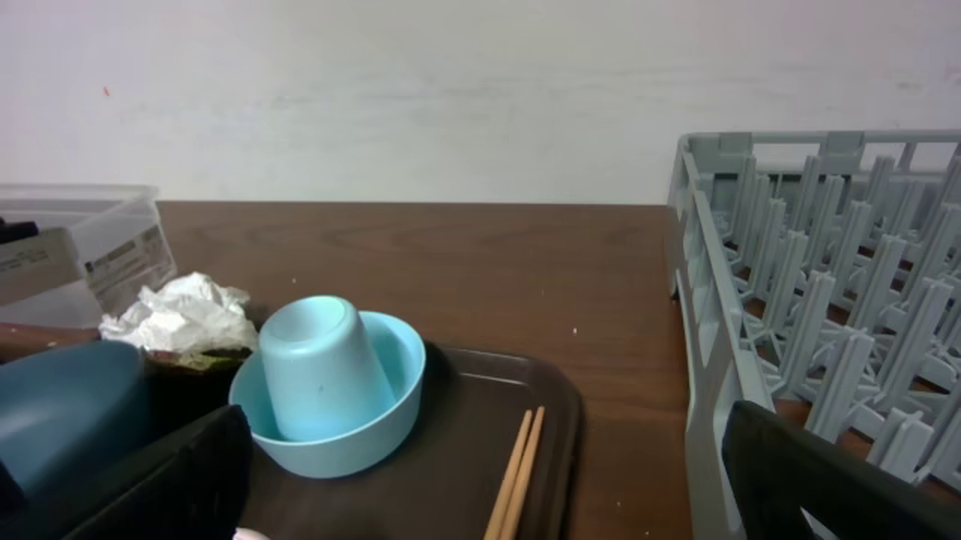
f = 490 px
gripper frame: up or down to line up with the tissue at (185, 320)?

Down.

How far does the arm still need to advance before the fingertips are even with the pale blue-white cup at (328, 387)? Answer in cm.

About 14.1 cm.

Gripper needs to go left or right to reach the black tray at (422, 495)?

Left.

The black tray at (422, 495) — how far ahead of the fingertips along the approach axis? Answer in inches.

About 4.9 in.

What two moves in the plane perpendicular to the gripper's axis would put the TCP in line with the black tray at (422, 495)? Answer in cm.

Left: 3.1 cm; down: 16.0 cm.

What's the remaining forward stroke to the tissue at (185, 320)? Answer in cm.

About 26.4 cm.

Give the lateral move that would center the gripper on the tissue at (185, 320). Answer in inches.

Left: 9.3 in.

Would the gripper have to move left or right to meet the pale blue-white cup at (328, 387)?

Left.

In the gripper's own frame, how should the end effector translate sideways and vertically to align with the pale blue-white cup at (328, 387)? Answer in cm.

Left: 8.1 cm; down: 9.8 cm.

